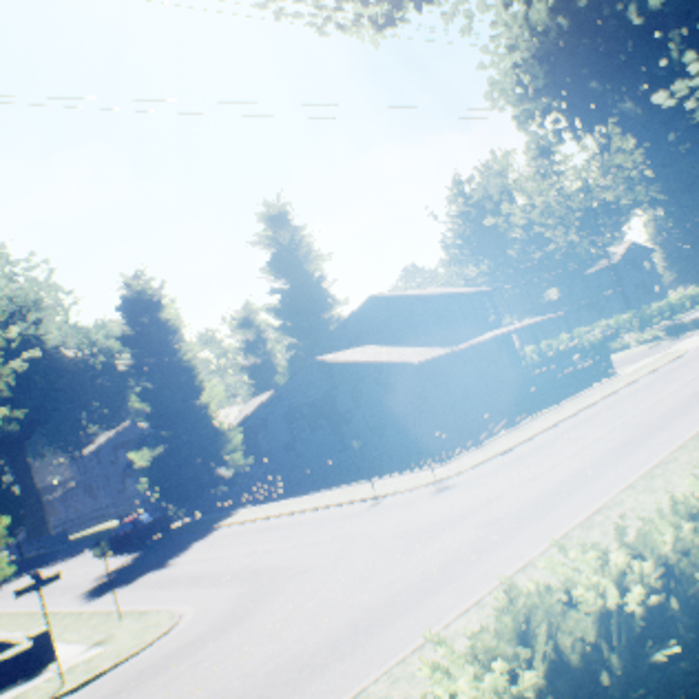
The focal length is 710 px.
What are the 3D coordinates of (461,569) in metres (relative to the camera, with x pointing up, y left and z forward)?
(-4.25, -2.27, 14.53)

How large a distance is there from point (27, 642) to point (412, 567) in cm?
1042

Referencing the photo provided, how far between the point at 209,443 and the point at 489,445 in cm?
2116

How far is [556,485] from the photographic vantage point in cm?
1848

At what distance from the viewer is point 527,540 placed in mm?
14740

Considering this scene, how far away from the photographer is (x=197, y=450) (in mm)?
45063

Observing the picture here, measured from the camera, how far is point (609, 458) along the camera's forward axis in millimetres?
19220

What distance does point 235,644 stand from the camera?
1531 centimetres

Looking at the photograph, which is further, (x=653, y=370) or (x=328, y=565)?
(x=653, y=370)

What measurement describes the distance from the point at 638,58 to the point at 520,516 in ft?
34.4

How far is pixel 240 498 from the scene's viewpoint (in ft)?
139

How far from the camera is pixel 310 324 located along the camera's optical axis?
231 feet

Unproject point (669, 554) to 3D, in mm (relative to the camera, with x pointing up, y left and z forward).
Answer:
(-2279, -3664, 8197)

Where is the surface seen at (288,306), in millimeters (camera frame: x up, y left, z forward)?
(4690, 5867, 71560)

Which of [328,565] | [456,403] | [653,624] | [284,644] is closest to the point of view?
[653,624]

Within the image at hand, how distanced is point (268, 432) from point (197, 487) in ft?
17.2

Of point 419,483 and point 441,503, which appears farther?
point 419,483

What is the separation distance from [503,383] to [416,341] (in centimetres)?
821

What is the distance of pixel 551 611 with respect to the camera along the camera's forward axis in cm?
686

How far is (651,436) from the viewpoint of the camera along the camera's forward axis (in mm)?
19978

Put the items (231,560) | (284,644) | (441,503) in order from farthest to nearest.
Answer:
(231,560)
(441,503)
(284,644)

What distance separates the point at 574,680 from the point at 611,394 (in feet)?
88.8
